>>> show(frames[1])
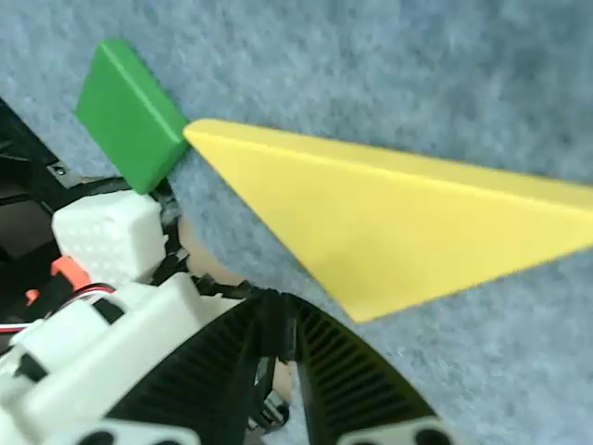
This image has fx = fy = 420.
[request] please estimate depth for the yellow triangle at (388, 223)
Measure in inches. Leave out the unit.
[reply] 4.0
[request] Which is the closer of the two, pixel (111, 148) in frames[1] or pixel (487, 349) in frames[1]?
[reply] pixel (487, 349) in frames[1]
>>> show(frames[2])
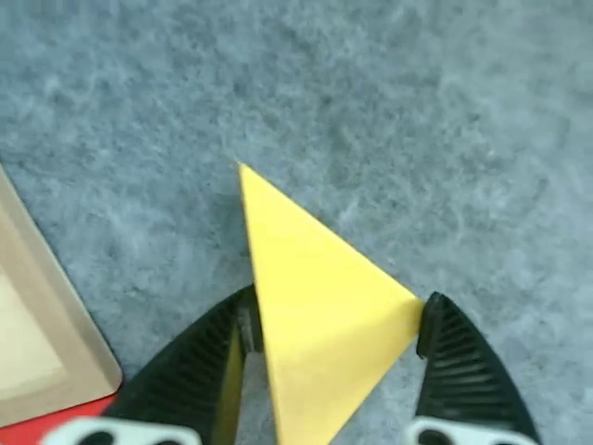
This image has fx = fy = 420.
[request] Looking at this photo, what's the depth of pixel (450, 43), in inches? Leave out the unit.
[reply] 4.4
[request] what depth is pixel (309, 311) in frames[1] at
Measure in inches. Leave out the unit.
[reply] 4.5
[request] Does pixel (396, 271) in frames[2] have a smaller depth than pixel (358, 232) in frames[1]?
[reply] no
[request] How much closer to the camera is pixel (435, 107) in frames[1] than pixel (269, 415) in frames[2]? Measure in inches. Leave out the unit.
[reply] 2.5
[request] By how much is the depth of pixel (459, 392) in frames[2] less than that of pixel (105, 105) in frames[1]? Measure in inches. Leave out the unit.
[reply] 1.9
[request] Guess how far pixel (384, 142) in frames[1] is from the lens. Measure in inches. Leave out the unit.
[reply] 3.8
